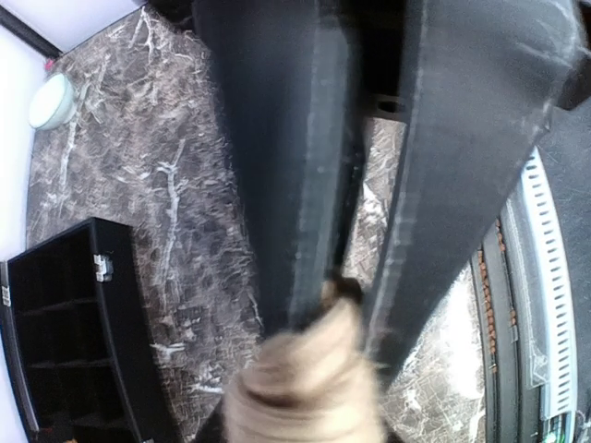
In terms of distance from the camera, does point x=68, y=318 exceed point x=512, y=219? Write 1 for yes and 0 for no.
1

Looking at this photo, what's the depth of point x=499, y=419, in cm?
25.6 centimeters

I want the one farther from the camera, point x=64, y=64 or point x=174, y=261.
Point x=64, y=64

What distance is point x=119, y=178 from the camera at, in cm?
42.2 centimeters

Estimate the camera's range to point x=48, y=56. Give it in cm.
57.8 centimeters

